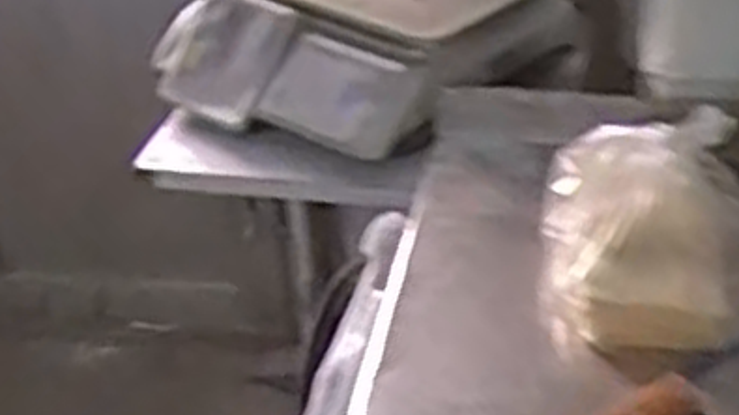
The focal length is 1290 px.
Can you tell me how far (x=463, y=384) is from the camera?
910mm

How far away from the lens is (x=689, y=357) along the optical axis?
94.1cm

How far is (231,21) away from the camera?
1393 millimetres

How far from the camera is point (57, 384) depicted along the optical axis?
225.5cm

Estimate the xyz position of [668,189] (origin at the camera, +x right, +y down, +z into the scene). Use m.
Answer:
(0.232, -0.014, 0.993)

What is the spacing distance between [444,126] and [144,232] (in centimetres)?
98.4

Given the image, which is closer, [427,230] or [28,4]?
[427,230]

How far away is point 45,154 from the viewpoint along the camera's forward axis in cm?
205.3

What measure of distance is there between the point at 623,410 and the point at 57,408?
1.513 m

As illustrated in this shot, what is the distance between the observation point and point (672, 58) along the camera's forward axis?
1199 millimetres

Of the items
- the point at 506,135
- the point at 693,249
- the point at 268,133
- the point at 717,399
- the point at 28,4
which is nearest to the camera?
the point at 717,399

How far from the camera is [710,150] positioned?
1059 mm

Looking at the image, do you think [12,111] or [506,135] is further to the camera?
[12,111]

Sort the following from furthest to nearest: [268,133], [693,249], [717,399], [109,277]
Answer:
[109,277], [268,133], [693,249], [717,399]

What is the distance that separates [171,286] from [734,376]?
1.384m

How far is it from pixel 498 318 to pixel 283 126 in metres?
0.445

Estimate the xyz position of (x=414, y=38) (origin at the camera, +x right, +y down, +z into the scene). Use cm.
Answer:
(4.4, -16.6, 126.5)

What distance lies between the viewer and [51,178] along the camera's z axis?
208.7 centimetres

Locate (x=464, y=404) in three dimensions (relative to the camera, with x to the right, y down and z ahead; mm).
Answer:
(66, 137, 895)

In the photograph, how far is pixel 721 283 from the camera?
38.24 inches

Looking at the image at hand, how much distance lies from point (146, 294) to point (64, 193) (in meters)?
0.228

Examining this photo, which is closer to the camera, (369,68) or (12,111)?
(369,68)

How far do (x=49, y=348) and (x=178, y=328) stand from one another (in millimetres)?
240
